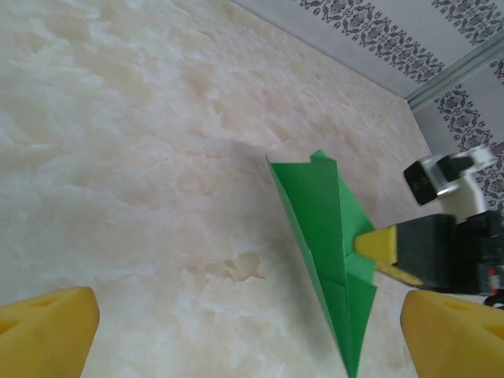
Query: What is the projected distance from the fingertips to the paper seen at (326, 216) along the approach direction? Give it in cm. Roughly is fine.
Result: 16 centimetres
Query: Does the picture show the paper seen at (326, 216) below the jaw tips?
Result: no
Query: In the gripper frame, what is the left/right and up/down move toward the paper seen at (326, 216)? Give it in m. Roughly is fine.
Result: 0.07 metres right, 0.06 metres down
